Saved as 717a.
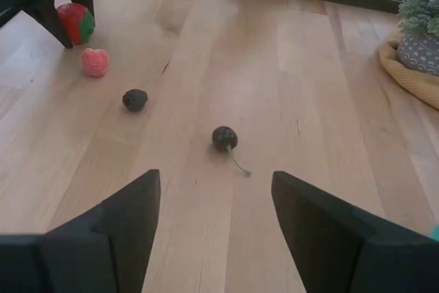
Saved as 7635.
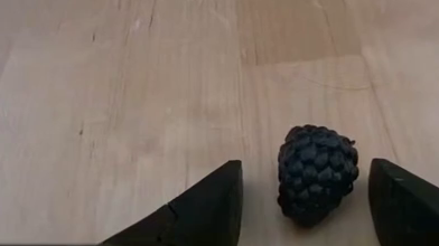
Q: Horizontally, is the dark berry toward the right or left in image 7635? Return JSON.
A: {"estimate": "right"}
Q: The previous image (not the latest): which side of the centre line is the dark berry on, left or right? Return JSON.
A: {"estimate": "left"}
